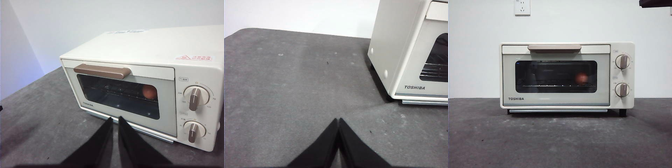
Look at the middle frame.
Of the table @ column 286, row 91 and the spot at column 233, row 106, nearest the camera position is the spot at column 233, row 106.
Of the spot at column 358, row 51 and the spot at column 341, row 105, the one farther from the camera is the spot at column 358, row 51.
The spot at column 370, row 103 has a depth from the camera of 13 inches.
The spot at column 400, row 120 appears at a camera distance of 12 inches.
